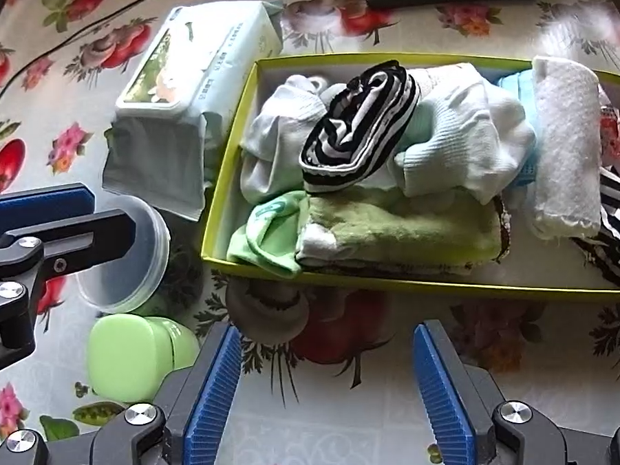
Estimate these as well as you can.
If the image were flipped vertically, which would be further left, the white sock at column 470, row 140 or the black-and-white striped sock at column 360, row 130?
Options: the black-and-white striped sock | the white sock
the black-and-white striped sock
To blur out the white sock at column 470, row 140 for privacy, which half of the image can stay sharp, left or right?
Options: left | right
left
